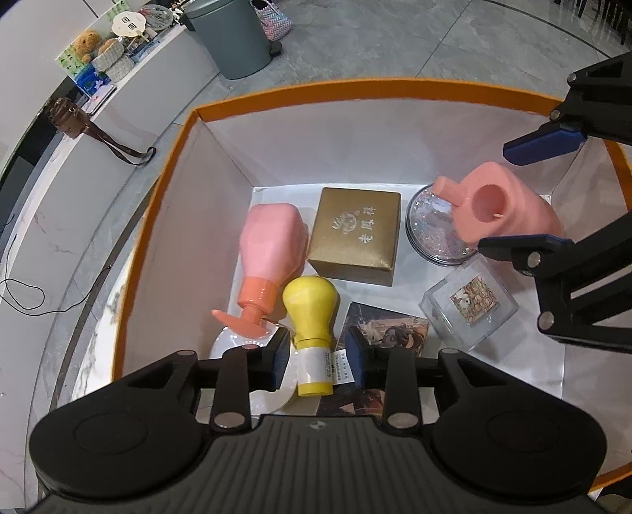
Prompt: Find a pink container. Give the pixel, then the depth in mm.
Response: 514,210, 137 millimetres

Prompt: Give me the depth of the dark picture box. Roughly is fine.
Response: Looks like 189 millimetres.

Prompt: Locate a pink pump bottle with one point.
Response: 273,245

